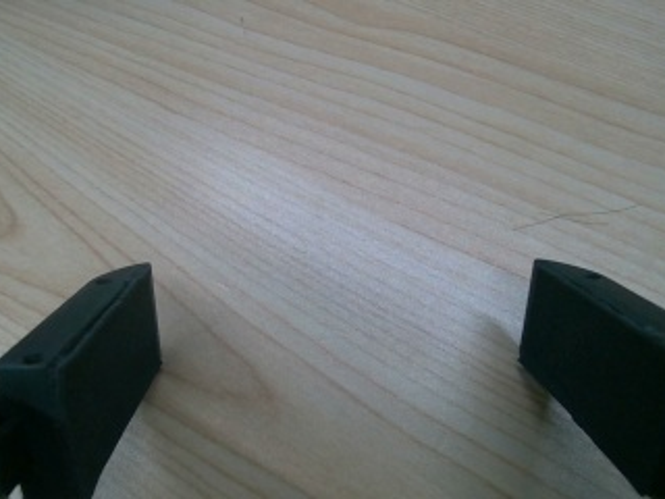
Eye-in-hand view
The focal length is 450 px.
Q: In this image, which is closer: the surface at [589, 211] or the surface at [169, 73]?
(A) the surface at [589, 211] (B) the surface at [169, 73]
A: A
